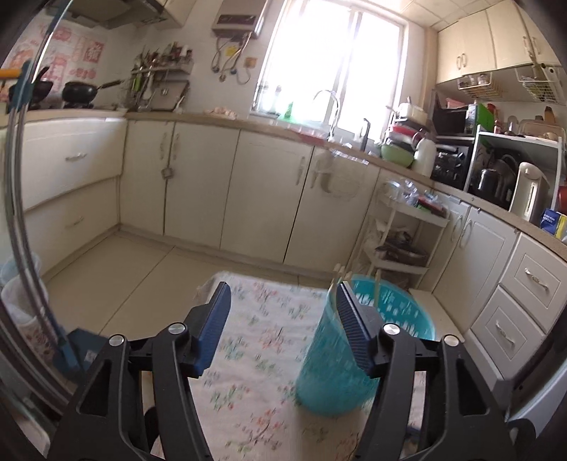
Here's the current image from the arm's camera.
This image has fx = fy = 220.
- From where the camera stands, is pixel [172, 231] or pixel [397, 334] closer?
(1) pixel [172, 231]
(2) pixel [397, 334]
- 2
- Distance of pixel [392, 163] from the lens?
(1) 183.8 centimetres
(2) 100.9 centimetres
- 2
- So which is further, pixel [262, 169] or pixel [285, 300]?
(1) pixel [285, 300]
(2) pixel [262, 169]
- 2
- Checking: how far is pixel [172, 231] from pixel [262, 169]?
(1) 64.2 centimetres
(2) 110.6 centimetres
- 1
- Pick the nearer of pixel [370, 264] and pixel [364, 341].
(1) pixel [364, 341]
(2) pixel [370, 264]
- 1
